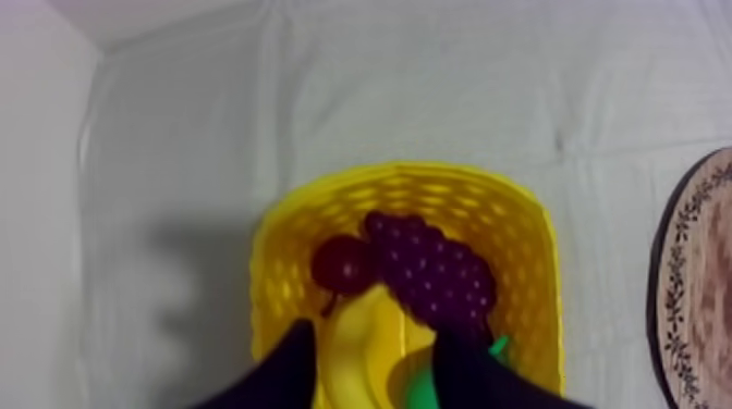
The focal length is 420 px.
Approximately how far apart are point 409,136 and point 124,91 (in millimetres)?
338

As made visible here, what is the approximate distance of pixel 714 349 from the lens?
0.298 metres

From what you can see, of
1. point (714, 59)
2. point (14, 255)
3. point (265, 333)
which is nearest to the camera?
point (265, 333)

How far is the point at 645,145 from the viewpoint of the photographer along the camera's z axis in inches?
13.72

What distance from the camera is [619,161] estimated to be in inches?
13.77

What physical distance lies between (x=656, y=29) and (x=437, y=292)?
393mm

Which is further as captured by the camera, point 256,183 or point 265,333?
point 256,183

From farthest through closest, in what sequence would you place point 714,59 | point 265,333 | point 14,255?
point 714,59 → point 14,255 → point 265,333

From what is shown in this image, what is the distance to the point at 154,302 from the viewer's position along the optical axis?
384 mm

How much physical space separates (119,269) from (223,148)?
0.177 meters

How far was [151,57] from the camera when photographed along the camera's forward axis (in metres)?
0.430

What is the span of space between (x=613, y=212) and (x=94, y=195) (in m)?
0.549

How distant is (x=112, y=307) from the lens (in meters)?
0.390

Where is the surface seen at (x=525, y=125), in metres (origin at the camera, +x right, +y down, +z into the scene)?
(0.148, -0.077, 0.365)

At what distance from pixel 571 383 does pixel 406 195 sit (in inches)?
9.01

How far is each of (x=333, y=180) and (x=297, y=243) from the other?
61 mm

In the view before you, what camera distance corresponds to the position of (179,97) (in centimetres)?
41.6

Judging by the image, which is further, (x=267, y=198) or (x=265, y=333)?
(x=267, y=198)

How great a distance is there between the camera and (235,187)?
15.40 inches

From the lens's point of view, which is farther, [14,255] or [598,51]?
[598,51]

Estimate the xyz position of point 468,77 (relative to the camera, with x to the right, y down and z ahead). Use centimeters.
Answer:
(9.8, -12.5, 38.0)

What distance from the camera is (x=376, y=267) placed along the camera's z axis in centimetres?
31.9

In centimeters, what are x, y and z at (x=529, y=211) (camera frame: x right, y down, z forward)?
(10.5, 0.2, 25.4)
